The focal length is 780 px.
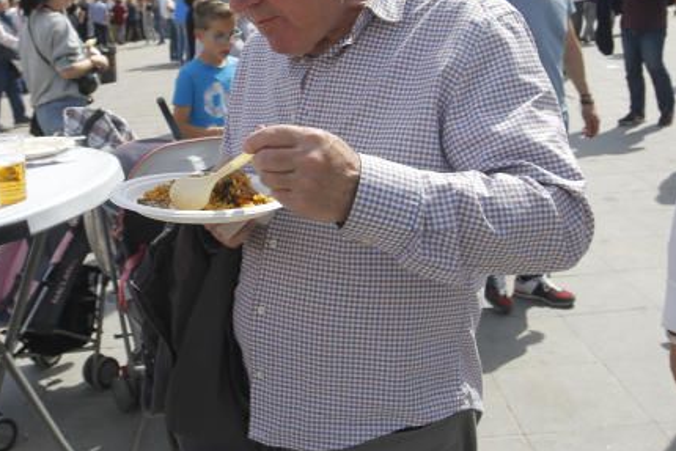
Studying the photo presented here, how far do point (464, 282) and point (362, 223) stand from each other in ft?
0.72

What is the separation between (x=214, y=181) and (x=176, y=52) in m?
15.3

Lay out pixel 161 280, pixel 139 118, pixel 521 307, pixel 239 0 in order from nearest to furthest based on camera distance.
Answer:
1. pixel 239 0
2. pixel 161 280
3. pixel 521 307
4. pixel 139 118

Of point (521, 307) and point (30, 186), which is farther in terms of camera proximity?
point (521, 307)

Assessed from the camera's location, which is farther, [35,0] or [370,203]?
[35,0]

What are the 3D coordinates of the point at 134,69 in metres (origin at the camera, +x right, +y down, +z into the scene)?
(-4.42, -3.37, 16.28)

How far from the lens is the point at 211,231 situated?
5.20 ft

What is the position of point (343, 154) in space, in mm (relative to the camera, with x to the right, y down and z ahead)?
(7, -109, 1180)

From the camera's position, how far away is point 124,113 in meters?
10.4

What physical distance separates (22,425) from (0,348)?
3.69 feet

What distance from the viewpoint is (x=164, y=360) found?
1657 millimetres

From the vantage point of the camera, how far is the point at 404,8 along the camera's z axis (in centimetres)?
142

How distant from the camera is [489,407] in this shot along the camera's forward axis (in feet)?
11.1

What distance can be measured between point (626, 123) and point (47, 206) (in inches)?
283

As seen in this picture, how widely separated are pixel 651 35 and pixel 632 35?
21cm

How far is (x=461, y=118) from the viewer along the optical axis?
1.35m

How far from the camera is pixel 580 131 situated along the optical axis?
7994 millimetres

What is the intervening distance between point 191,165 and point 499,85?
96cm

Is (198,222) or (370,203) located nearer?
(370,203)

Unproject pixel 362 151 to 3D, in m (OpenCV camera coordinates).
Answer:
(0.04, -0.14, 1.40)

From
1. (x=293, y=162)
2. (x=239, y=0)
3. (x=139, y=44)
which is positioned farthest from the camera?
(x=139, y=44)

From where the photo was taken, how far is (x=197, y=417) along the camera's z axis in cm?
160

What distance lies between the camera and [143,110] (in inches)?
415
